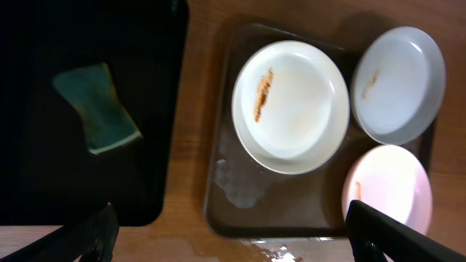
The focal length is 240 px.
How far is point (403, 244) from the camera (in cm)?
6.5
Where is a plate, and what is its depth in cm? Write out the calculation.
Location: (292, 117)
Edge pixels: (290, 41), (290, 174)
Size in pixels = 174 − 41 = 133 px
Real size ≈ 18.8 cm
Depth = focal length × real size ÷ size in pixels = 240 × 18.8 ÷ 133 = 33.9 cm
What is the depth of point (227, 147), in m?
0.33
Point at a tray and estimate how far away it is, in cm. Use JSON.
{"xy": [264, 204], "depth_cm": 35.2}
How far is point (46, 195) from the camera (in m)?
0.27
